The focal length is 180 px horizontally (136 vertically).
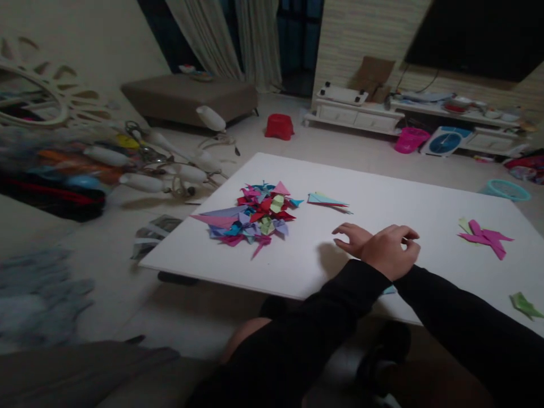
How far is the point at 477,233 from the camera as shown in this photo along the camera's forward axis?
0.46 metres

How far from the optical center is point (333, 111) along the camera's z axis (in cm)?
161.7

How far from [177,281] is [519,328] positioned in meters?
0.89

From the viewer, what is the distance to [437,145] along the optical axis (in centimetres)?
143.6

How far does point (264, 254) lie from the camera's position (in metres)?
0.48

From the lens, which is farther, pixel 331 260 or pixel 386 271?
pixel 331 260

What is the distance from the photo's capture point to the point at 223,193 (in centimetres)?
65.7

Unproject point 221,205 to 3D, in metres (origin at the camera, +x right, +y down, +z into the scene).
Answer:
(-0.148, 0.006, 0.615)

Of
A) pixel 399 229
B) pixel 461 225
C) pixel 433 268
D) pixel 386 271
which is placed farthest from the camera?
pixel 461 225

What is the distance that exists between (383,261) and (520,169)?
2.63 metres

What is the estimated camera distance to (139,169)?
4.476ft

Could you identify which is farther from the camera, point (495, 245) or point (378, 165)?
point (378, 165)

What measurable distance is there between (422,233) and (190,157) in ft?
3.67

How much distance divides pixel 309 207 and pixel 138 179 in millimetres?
865

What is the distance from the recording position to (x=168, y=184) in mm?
1359

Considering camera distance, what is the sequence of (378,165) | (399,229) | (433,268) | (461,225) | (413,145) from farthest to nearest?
(413,145) > (378,165) > (461,225) > (433,268) > (399,229)

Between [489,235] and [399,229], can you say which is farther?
[489,235]

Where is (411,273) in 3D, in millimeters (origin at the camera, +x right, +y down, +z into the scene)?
(249, 165, 260)

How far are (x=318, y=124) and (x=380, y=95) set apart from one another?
0.69 metres

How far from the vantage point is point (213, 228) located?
54.4cm

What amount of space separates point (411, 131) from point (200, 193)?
2.04 meters

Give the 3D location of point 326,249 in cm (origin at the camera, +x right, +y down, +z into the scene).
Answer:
(15.7, 17.1, 47.1)

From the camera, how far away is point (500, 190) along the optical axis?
2.915ft
